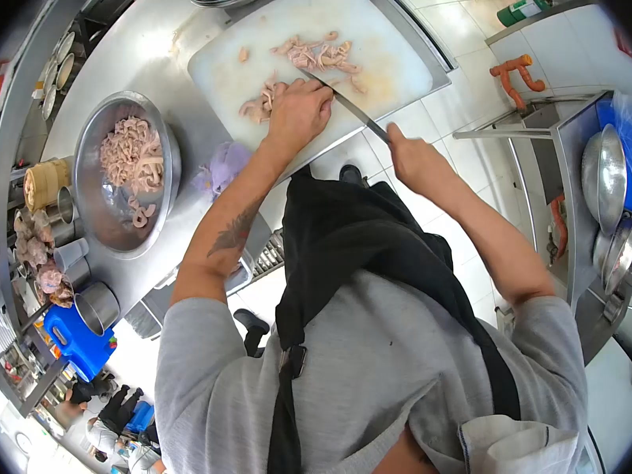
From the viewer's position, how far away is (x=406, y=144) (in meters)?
0.324

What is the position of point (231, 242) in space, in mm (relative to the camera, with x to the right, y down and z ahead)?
(-124, 8, 343)

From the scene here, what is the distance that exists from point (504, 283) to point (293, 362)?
301 millimetres

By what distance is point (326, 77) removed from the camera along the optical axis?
0.372 m

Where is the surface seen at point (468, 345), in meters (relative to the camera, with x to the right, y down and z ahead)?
(0.143, 0.100, 0.178)

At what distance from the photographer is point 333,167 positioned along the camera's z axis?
4.208 ft

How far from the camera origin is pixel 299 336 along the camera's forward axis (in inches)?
7.86

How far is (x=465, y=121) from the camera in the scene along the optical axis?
1169mm

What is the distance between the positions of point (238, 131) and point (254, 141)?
0.128 feet

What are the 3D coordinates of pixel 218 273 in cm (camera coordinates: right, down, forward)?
(-14.8, 5.5, 34.5)

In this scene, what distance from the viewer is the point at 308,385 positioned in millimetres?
162

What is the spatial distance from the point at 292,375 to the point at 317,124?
337mm

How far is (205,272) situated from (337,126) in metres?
0.332

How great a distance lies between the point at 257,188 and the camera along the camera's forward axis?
1.151ft

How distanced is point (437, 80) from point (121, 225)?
2.692ft

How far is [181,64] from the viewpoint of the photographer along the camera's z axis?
17.97 inches

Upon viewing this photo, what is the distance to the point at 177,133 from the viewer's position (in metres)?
0.428
